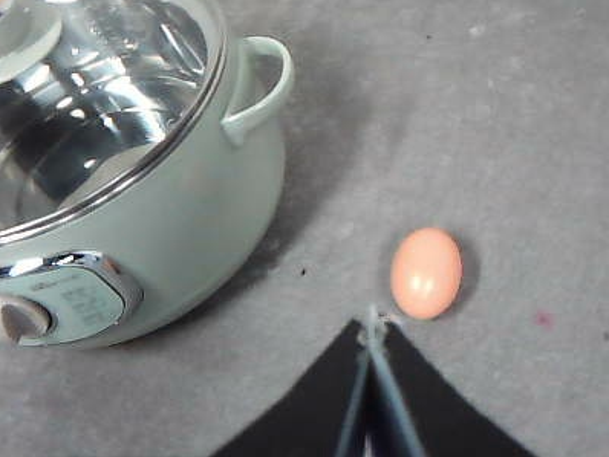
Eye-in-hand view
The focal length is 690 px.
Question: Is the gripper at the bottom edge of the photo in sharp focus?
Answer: No, the gripper at the bottom edge appears blurred.

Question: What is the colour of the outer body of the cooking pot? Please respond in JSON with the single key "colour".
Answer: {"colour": "pale green"}

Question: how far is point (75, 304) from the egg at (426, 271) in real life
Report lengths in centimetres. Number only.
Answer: 19.6

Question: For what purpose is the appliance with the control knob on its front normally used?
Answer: It is normally used for cooking or heating food.

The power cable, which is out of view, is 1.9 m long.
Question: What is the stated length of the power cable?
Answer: The power cable is stated to be 1.9 m long.

